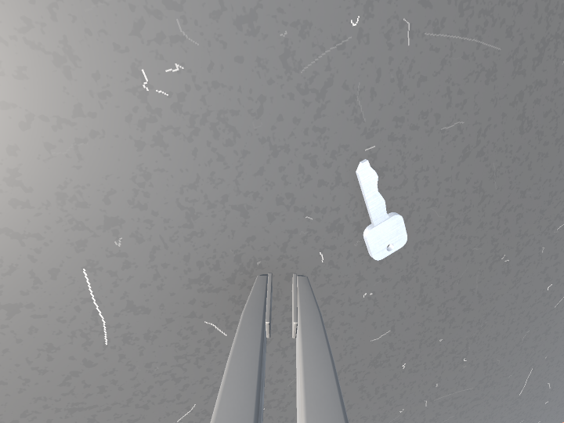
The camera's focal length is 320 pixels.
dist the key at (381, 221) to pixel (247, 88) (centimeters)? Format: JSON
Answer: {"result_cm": 7.8}
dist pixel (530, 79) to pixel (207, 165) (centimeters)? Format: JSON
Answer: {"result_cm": 14.2}
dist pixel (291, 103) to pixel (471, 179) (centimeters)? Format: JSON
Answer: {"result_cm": 9.8}
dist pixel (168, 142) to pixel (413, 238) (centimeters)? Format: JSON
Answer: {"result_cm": 11.7}
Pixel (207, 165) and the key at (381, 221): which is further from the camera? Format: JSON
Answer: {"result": "key at (381, 221)"}
